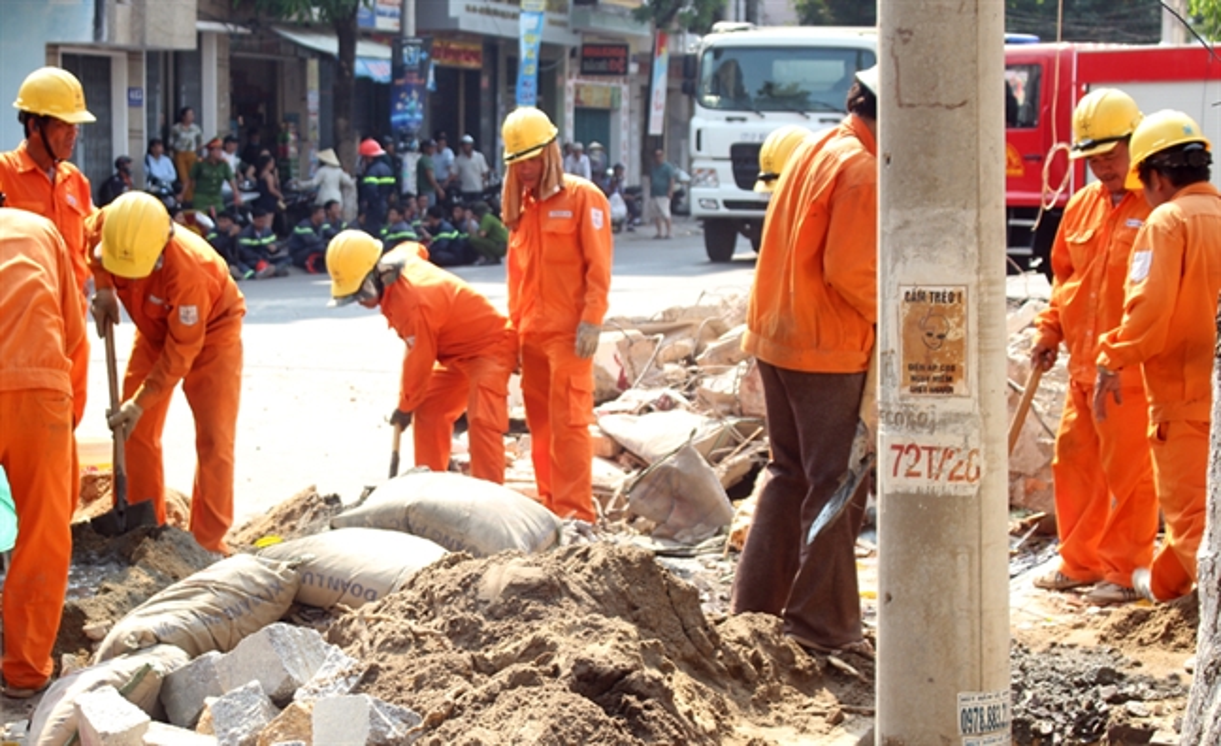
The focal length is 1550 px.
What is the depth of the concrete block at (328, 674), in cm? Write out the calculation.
Endpoints: (337, 646), (296, 700)
Actual span ≈ 17.7 cm
Span in the image = √((337 - 296)² + (700 - 646)²) = 68 px
Depth = focal length × actual span / span in the image = 1550 × 17.7 / 68 = 403.5 cm
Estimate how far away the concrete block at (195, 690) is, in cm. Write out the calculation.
Endpoints: (221, 653), (166, 720)
Actual span ≈ 23.8 cm
Span in the image = √((221 - 166)² + (720 - 653)²) = 87 px
Depth = focal length × actual span / span in the image = 1550 × 23.8 / 87 = 424.0 cm
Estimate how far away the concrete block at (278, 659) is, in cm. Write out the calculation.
Endpoints: (216, 664), (322, 664)
Actual span ≈ 28.4 cm
Span in the image = 322 - 216 = 106 px
Depth = focal length × actual span / span in the image = 1550 × 28.4 / 106 = 415.3 cm
